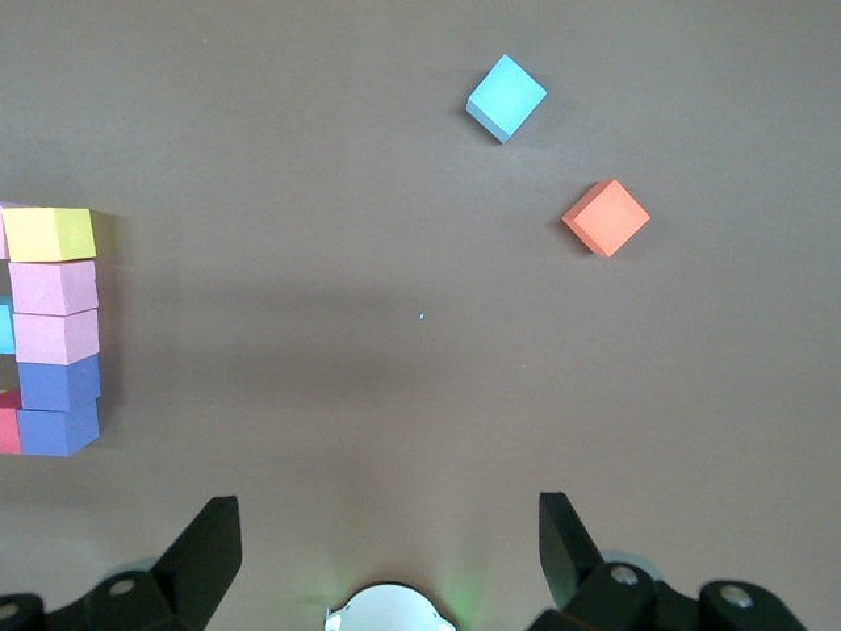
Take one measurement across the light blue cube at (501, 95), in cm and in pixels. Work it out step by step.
Real span ≈ 5.8 cm
Edge pixels: (484, 80), (525, 117)
Span in pixels = √((525 - 484)² + (117 - 80)²) = 55 px
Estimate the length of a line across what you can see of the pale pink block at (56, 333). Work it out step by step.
Real span ≈ 5.8 cm
Edge pixels: (55, 316), (58, 363)
Span in pixels = √((58 - 55)² + (363 - 316)²) = 47 px
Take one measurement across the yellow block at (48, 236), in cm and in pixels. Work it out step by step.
Real span ≈ 6.0 cm
Edge pixels: (48, 208), (48, 260)
Span in pixels = 260 - 208 = 52 px
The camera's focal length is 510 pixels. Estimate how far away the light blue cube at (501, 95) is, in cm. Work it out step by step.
Depth = focal length · real span / span in pixels = 510 · 5.8 / 55 = 53.8 cm
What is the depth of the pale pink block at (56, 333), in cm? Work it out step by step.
Depth = focal length · real span / span in pixels = 510 · 5.8 / 47 = 62.9 cm
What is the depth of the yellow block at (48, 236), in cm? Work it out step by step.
Depth = focal length · real span / span in pixels = 510 · 6.0 / 52 = 58.8 cm
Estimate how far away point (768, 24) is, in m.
0.565
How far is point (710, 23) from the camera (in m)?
0.567
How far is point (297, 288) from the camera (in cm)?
64.3
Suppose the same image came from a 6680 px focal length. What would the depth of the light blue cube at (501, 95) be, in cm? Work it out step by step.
Depth = focal length · real span / span in pixels = 6680 · 5.8 / 55 = 704.4 cm
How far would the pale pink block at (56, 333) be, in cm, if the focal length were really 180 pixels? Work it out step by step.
Depth = focal length · real span / span in pixels = 180 · 5.8 / 47 = 22.2 cm
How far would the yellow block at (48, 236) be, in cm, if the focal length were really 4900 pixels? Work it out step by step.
Depth = focal length · real span / span in pixels = 4900 · 6.0 / 52 = 565.4 cm
